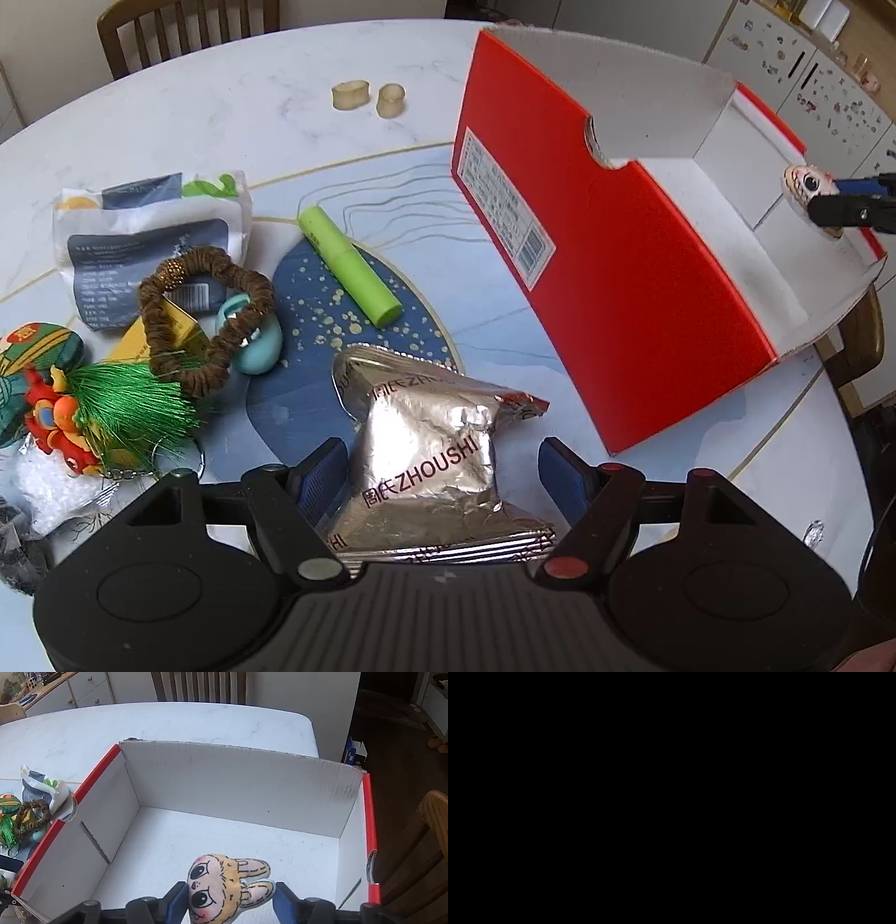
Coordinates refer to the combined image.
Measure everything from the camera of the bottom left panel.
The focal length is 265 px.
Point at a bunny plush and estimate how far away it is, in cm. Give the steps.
Location: (218, 885)
Opposite edges: (229, 856), (233, 922)
Size in the image = √((233 − 229)² + (922 − 856)²) = 66 px
True size ≈ 3.6 cm
Depth = focal length × true size / size in the image = 265 × 3.6 / 66 = 14.5 cm
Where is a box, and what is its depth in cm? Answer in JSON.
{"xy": [231, 775], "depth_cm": 28.5}
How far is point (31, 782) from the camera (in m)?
0.342
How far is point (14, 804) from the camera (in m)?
0.358
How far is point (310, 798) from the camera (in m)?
0.278
